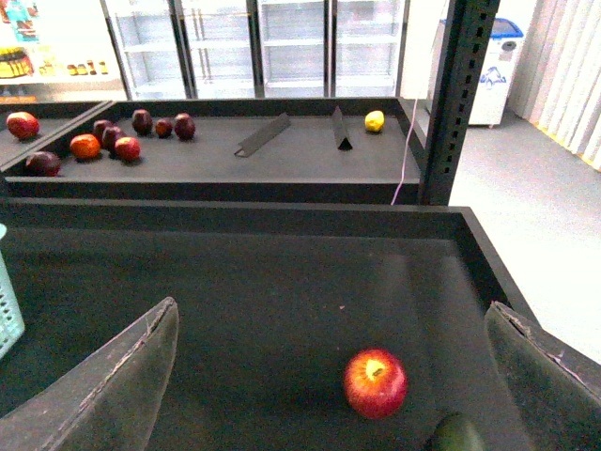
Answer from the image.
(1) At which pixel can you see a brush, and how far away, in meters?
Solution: not visible
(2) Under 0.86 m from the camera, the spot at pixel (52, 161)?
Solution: nope
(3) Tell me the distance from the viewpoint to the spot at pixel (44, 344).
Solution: 0.579 m
